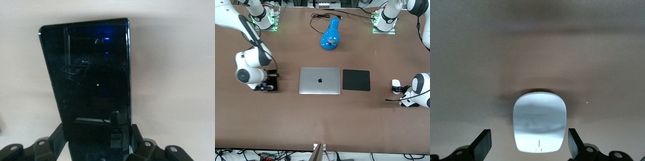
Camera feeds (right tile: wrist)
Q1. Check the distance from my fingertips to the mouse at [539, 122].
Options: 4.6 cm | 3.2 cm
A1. 3.2 cm

